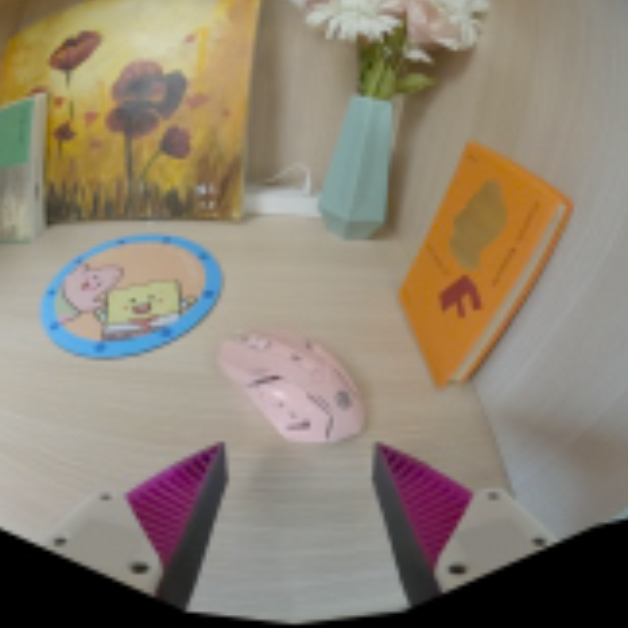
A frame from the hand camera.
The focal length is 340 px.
How far is the spot at x=102, y=102 located from the spot at x=319, y=381?
A) 27 cm
B) 16 cm
C) 47 cm
C)

Distance of the spot at x=222, y=533 from the lens?
A) 5 cm
B) 9 cm
C) 17 cm
C)

Looking at this photo, would you say the spot at x=502, y=296 is nearer to the camera than the spot at x=94, y=277?
A) Yes
B) No
A)

